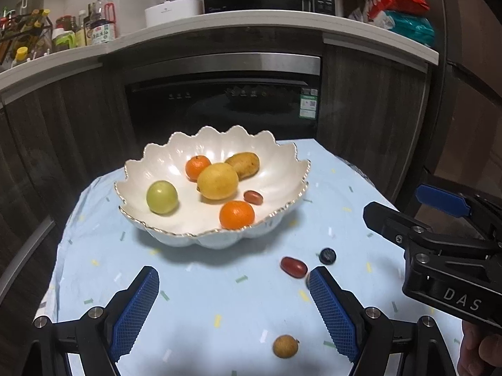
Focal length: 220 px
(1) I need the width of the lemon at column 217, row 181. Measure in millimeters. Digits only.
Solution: 61
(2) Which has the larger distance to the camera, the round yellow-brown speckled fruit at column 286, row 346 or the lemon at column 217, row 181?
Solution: lemon
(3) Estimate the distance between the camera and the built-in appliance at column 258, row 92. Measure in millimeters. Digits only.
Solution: 510
